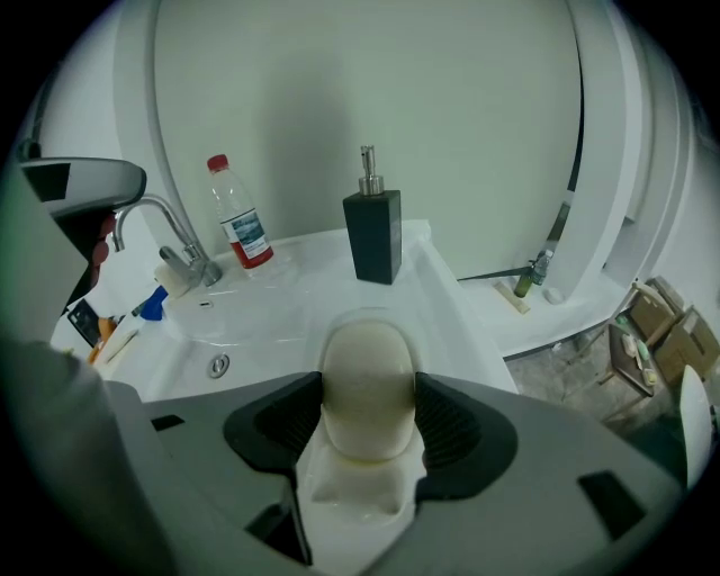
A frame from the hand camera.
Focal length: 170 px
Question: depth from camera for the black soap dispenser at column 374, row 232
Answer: 22.0 centimetres

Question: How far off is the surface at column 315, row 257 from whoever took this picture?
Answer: 35.1 centimetres

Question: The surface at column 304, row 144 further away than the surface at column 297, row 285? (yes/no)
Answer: yes

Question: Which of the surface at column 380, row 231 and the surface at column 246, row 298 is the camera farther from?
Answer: the surface at column 246, row 298

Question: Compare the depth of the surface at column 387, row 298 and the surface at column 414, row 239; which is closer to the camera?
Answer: the surface at column 387, row 298

